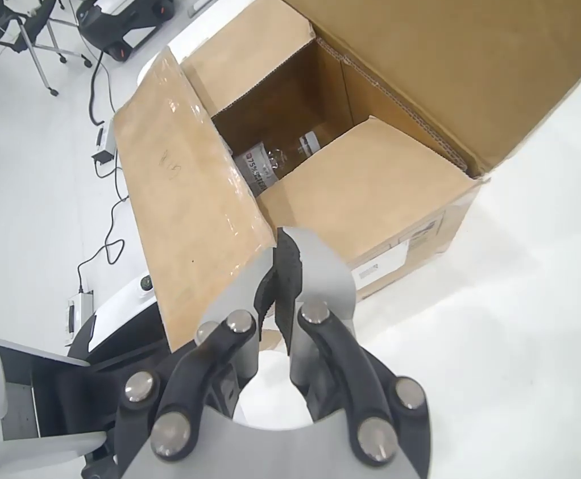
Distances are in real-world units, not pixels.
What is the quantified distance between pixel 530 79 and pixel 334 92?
188mm

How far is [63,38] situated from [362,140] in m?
3.34

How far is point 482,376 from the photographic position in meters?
0.26

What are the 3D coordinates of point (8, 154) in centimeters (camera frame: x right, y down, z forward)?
(-223.3, -67.8, 196.2)

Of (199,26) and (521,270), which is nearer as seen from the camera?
(521,270)

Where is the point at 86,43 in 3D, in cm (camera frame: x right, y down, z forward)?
(-164.7, -157.9, 207.0)

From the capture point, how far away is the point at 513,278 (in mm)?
271

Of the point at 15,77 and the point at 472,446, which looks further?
the point at 15,77

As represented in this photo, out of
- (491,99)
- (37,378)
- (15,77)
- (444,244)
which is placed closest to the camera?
(491,99)

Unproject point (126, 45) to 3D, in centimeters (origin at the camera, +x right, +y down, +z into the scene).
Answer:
(-116.0, -136.0, 185.0)

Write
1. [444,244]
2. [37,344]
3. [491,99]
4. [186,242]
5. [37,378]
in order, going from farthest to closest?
[37,344] > [37,378] > [444,244] > [186,242] > [491,99]

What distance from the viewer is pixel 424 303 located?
0.29 meters

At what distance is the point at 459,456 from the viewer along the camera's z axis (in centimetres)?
24.1

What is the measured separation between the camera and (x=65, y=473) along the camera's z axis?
3.362 ft

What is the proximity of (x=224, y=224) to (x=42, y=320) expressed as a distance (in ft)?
5.68

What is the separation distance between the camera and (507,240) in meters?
0.28

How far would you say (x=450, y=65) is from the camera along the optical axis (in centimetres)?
15.9

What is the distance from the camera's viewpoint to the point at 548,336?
24.6cm

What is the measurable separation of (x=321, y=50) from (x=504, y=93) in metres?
0.17

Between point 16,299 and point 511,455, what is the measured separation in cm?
215.2

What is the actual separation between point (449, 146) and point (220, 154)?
0.523 feet

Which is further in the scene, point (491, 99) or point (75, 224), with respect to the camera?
point (75, 224)

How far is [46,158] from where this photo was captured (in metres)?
1.75
